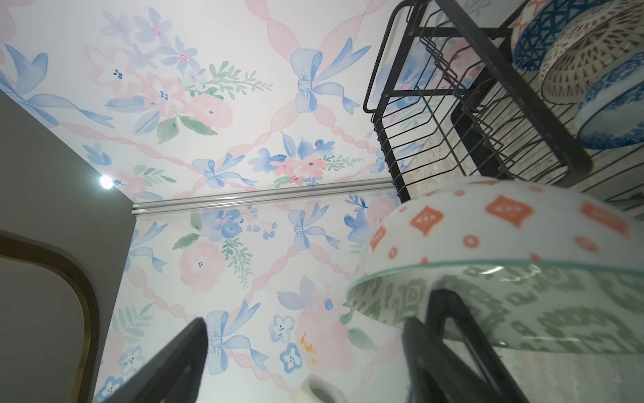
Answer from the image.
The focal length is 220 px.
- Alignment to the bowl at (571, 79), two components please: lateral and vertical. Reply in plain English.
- 35.2 centimeters to the right and 8.9 centimeters up to line up with the bowl at (571, 79).
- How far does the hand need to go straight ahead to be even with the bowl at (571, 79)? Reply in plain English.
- Looks like 26.5 centimeters.
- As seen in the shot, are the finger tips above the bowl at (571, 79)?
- No.
